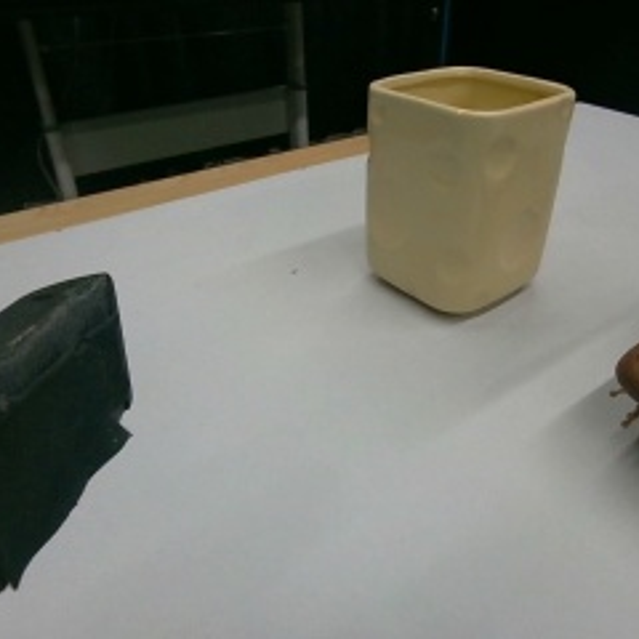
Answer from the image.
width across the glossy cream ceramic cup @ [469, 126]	10 centimeters.
